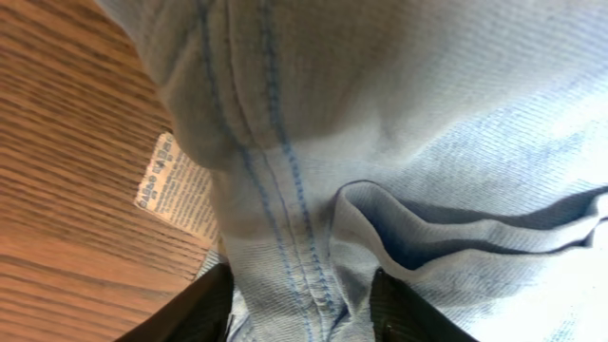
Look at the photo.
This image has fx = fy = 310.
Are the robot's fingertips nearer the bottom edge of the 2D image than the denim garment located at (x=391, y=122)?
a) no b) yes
b
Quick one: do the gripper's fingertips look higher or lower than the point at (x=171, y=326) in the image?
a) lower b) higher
b
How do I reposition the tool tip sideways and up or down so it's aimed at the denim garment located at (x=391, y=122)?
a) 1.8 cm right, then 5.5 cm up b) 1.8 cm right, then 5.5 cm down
a
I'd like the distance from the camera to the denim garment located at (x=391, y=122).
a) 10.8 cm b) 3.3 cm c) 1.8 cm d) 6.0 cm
d
